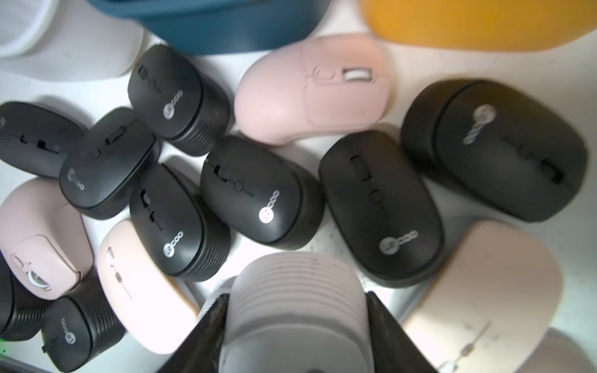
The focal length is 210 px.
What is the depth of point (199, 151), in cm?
16.3
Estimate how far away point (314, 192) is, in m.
0.14
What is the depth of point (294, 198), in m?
0.13
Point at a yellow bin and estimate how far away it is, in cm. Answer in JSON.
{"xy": [482, 25], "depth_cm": 10.3}
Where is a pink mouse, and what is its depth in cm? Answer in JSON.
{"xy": [316, 89], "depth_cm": 12.5}
